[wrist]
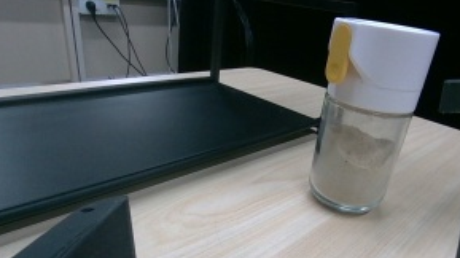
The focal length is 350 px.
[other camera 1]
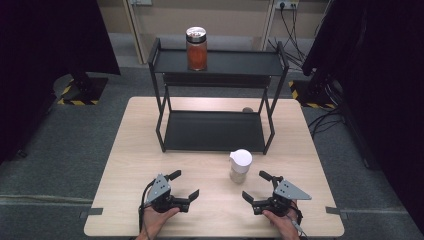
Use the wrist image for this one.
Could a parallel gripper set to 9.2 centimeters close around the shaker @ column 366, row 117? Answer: yes
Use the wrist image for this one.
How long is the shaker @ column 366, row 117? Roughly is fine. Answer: 13 centimeters
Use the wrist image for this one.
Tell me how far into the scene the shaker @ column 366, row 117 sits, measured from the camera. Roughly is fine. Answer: 22 centimeters
